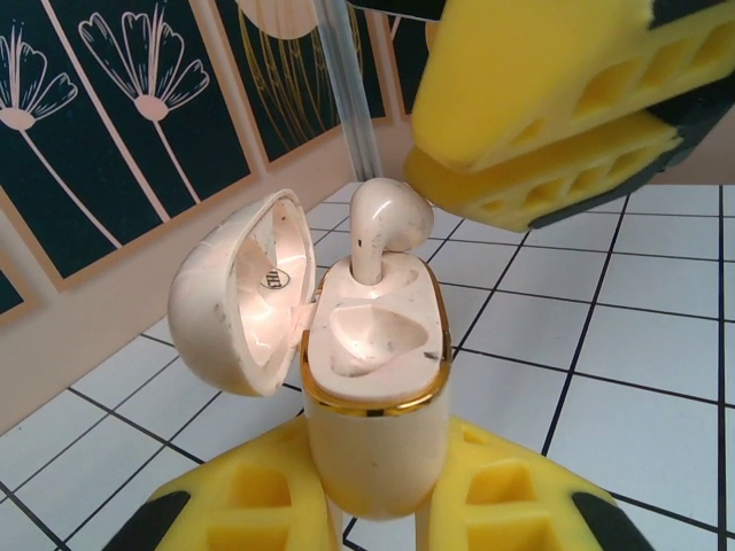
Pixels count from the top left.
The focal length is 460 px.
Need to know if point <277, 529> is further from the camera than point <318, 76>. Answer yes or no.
No
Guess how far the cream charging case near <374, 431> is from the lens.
61 millimetres
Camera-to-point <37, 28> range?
462 millimetres
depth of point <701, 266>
452 millimetres
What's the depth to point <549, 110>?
75 millimetres
